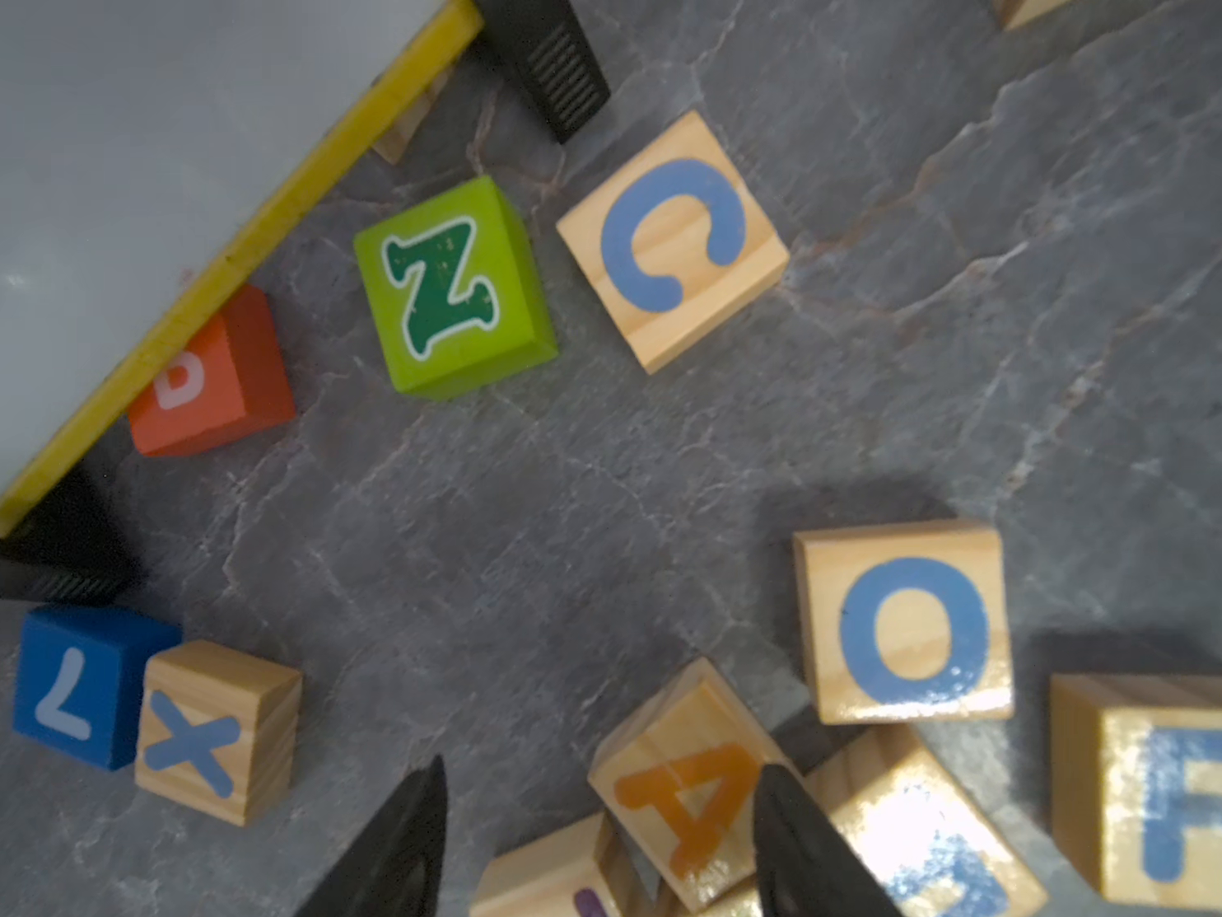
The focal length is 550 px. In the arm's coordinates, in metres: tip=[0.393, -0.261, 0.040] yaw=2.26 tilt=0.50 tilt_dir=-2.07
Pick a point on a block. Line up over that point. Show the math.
Block: pixel (687, 813)
Where the gripper would land: (590, 775)
Offset right in the image ≈ 0.018 m
Offset up in the image ≈ -0.005 m
Image right, in the arm's axes = (cos(yaw), sin(yaw)) = (cos(2.26), sin(2.26)) = (-0.636, 0.772)
Image up, in the arm's axes = (-sin(yaw), cos(yaw)) = (-0.772, -0.636)
Move = offset right * image right + offset up * image up = 0.018 * (-0.636, 0.772) + (-0.005) * (-0.772, -0.636) = (-0.008, 0.017) m
Target = tip + move = (0.393, -0.261) + (-0.008, 0.017) = (0.385, -0.244) m
Length of the move = sqrt((-0.008)^2 + 0.017^2) = 0.019 m
Lined up already (within 0.02 m)? 0.019 < 0.02, so yes
